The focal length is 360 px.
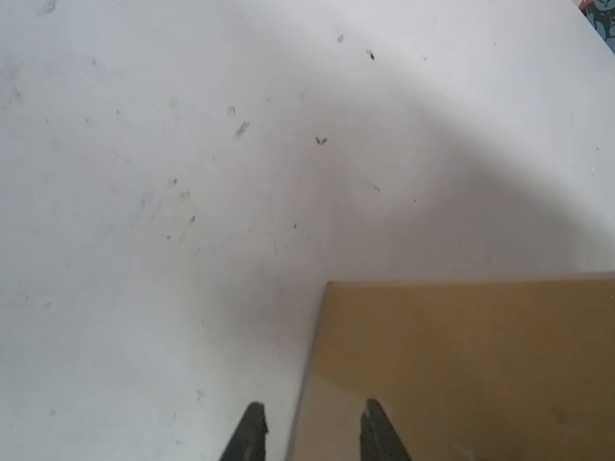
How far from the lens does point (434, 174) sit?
245mm

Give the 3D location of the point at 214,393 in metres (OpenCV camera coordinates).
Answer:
(-0.042, 0.069, 0.167)

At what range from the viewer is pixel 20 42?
0.15 m

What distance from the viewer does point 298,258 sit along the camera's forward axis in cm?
19.3

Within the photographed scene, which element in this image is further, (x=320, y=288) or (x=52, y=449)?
(x=320, y=288)

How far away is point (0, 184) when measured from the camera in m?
0.14

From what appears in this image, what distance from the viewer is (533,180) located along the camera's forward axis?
0.956 ft

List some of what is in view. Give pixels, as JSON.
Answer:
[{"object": "box", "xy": [577, 398]}]

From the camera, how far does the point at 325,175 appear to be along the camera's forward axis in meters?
0.21

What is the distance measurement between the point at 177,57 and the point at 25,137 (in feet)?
0.25

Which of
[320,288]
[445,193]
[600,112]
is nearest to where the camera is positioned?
[320,288]

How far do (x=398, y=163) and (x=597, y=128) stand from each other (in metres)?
0.26

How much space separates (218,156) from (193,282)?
6.0cm

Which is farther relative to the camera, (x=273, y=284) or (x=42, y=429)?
(x=273, y=284)

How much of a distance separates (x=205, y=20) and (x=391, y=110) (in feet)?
0.41

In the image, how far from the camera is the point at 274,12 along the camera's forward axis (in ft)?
0.69

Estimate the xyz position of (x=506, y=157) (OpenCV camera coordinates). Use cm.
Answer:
(15.9, -5.5, 28.1)

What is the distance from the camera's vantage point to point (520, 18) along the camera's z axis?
12.67 inches
